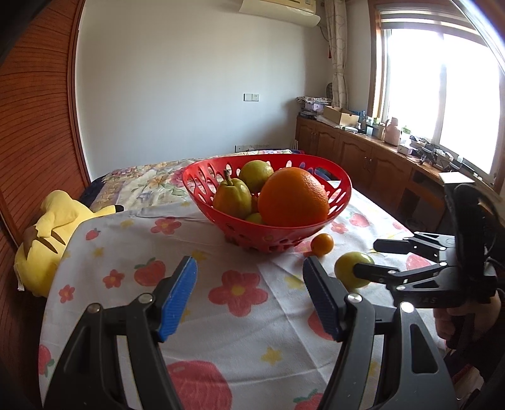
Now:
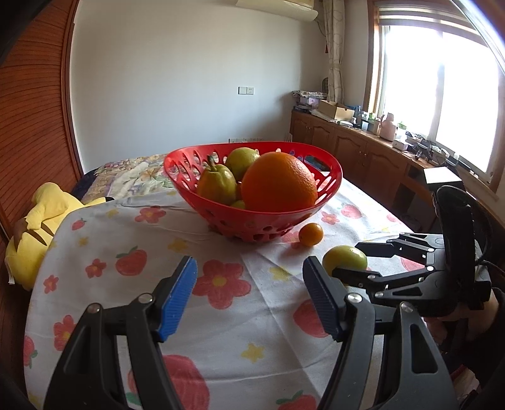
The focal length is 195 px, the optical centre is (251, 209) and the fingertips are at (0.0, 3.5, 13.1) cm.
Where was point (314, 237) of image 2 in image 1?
[325, 247]
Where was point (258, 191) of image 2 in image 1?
[274, 207]
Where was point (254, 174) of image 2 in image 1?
[270, 190]
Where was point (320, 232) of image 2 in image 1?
[331, 242]
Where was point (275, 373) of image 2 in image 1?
[292, 373]
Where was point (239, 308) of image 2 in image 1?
[257, 315]
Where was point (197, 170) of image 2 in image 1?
[212, 183]
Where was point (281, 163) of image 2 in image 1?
[296, 180]
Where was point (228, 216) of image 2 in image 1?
[246, 230]
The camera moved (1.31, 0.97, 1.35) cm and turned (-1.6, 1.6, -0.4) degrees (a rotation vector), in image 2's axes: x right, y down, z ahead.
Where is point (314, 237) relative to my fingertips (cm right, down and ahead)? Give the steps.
Same point in image 1: (325, 247)
Lens distortion: small
With the camera's turn undone = (325, 247) rotated by (1.6, -1.6, 0.4) degrees = (318, 242)
Shift in y = 242 - 237 = 5 px, too small to triangulate
Estimated depth ≈ 24.9 cm
Right of the camera ≈ 8.5 cm
Down from the camera ≈ 3.8 cm
Offset = (right, down, depth) - fingertips = (8.5, 3.8, 24.9) - (0.0, 3.5, 13.1) = (8.5, 0.3, 11.8) cm
Between the fingers? no
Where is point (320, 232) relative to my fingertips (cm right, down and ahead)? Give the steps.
Same point in image 1: (331, 242)
Lens distortion: small
With the camera's turn undone = (331, 242) rotated by (1.6, -1.6, 0.4) degrees = (324, 237)
Shift in y = 237 - 232 = 5 px, too small to triangulate
Estimated depth ≈ 25.1 cm
Right of the camera ≈ 9.5 cm
Down from the camera ≈ 3.2 cm
Offset = (right, down, depth) - fingertips = (9.5, 3.2, 25.1) - (0.0, 3.5, 13.1) = (9.5, -0.3, 12.0) cm
Between the fingers? no
